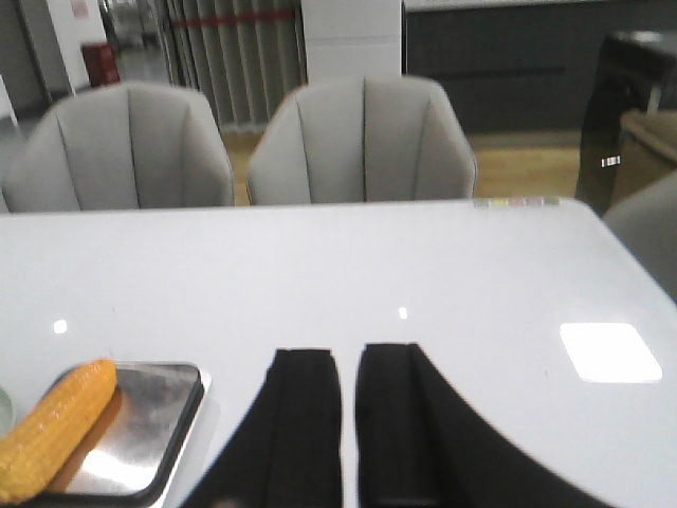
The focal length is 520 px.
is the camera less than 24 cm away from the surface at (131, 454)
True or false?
false
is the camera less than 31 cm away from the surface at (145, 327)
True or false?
false
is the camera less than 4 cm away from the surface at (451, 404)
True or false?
false
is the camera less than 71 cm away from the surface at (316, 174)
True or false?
false
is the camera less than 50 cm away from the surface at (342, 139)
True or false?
false
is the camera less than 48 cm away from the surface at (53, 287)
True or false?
false
